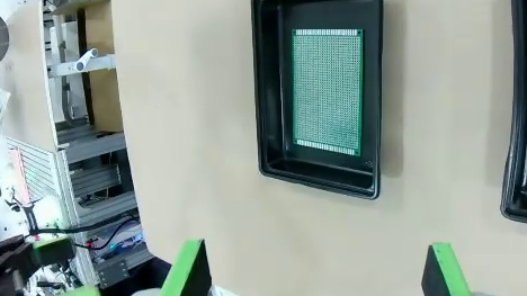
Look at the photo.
What distance is the flat green BCB seen at x=329, y=91 from the camera at?
Answer: About 38.7 cm.
how long is the thing, the flat green BCB seen at x=329, y=91
Answer: About 11.9 cm.
